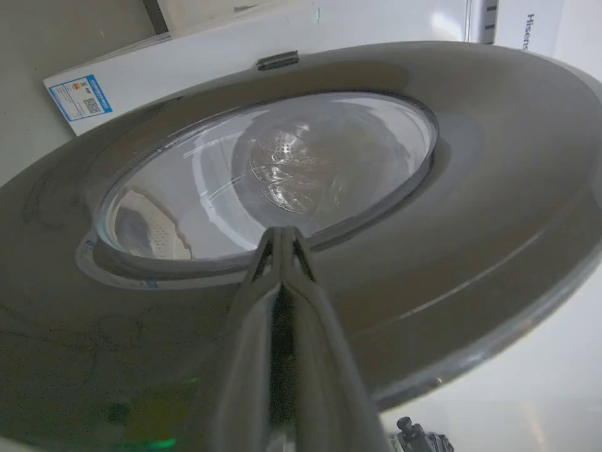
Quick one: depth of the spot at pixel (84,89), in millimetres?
That's 535 millimetres.
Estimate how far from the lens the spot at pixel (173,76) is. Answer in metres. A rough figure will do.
It's about 0.50 metres away.
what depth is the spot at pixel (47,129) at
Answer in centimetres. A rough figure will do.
Estimated at 53 centimetres.
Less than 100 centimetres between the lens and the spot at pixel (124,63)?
yes
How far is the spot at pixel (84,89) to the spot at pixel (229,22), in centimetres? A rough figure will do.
I'd say 31 centimetres.
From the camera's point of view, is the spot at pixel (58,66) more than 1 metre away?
no
